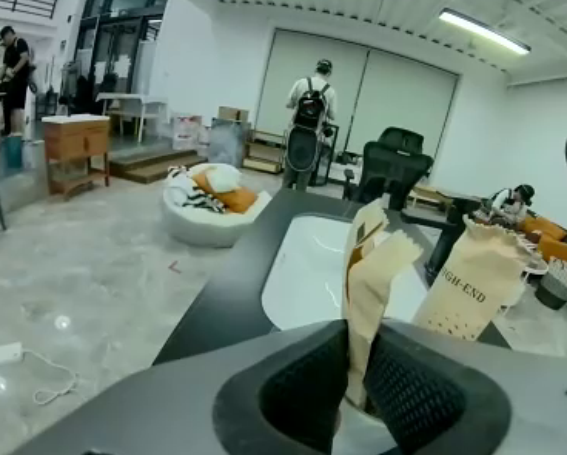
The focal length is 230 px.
Operator: distance camera the spot at pixel (564,210)
Measure in meters. Round it. Just the number.
Robot: 1.7
Operator: Of the two, the spot at pixel (167,47) and the spot at pixel (555,242), which is closest to the camera?
Robot: spot at pixel (555,242)
Operator: Determine whether the spot at pixel (410,141) is located at a distance greater than 3.5 m from the camera.
Robot: no
Operator: Which object lies further away from the lens, the spot at pixel (364,170) or the spot at pixel (262,196)?
Robot: spot at pixel (262,196)
Operator: How far off is the spot at pixel (415,14) from the spot at pixel (564,210) (meters)? Round it. Just the number.
Robot: 3.8
Operator: What distance separates the spot at pixel (415,14) from the camera (meters)? Round it. Just the number.
Robot: 2.4
